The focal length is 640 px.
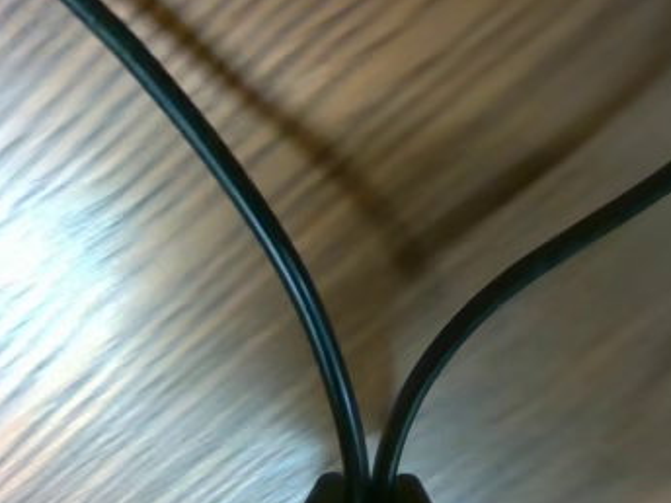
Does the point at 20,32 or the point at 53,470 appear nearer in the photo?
the point at 20,32

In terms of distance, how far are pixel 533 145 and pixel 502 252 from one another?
1.7 centimetres

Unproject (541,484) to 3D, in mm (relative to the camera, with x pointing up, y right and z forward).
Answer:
(-43, 38, 113)

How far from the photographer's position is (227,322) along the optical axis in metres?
0.101

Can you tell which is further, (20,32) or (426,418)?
(426,418)

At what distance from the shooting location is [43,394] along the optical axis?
0.338 ft

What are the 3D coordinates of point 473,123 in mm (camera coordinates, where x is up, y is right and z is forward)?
(19, 20, 93)

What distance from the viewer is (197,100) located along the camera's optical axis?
0.091 m

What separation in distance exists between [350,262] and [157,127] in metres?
0.034

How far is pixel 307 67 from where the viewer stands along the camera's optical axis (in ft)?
0.295

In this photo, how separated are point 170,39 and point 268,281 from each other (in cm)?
3.7

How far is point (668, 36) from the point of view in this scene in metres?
0.091

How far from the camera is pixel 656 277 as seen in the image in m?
0.102

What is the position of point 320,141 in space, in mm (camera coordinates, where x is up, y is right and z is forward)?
(16, -2, 93)

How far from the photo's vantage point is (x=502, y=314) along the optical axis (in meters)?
0.102

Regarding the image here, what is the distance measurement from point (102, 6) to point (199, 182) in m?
0.026

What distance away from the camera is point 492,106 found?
0.092 meters

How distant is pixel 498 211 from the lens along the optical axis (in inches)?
3.83

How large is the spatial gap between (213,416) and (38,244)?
3.8 centimetres
